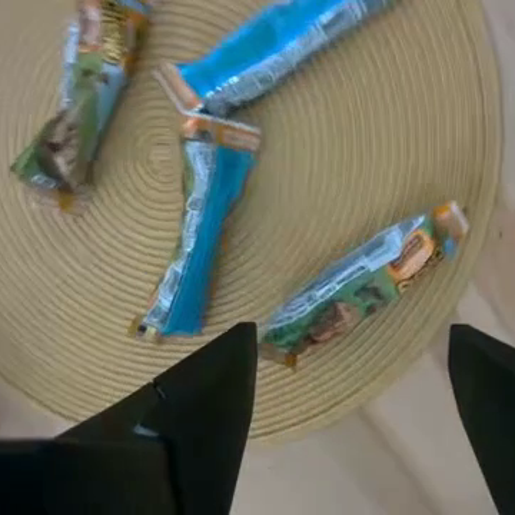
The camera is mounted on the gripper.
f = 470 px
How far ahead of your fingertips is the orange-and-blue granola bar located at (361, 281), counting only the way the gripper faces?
0.131 metres
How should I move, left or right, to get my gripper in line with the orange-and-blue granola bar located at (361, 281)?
right
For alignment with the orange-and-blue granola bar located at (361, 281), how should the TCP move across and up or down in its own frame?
right by 0.015 metres and down by 0.038 metres
